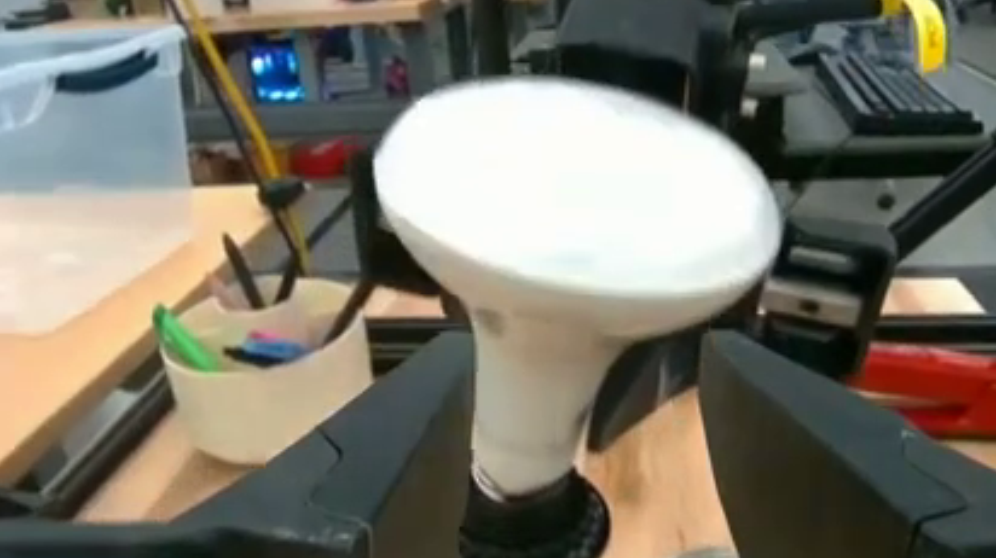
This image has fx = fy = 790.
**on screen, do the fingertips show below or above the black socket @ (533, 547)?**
Above

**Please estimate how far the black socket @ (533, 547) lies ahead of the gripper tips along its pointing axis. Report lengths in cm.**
About 9.6 cm

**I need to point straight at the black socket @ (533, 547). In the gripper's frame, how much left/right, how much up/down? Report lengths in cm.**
Left: 0.8 cm, then down: 11.7 cm

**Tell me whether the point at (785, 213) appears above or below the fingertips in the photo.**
Above

